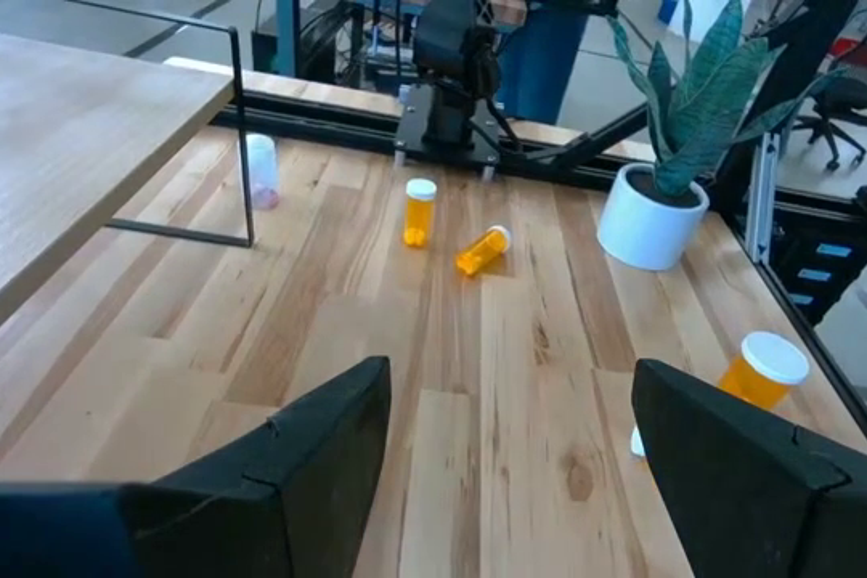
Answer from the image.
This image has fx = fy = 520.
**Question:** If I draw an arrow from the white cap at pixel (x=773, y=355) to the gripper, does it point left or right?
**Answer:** Left.

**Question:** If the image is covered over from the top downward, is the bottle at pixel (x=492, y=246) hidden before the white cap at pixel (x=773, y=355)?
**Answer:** Yes.

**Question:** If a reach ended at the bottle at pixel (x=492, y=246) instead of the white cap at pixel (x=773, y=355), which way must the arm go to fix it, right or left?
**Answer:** Right.

